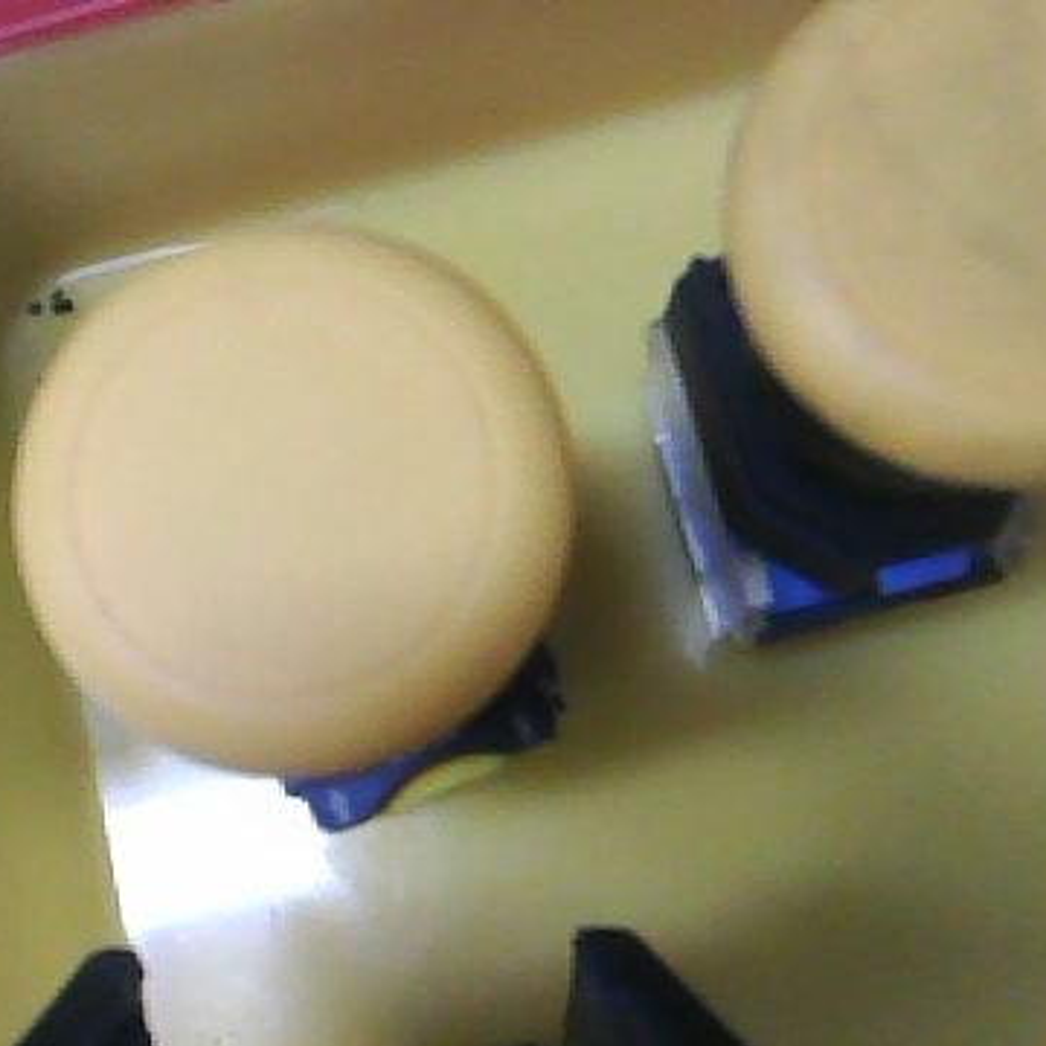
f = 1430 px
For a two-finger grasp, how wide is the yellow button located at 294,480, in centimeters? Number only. 3.9
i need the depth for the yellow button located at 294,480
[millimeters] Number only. 97
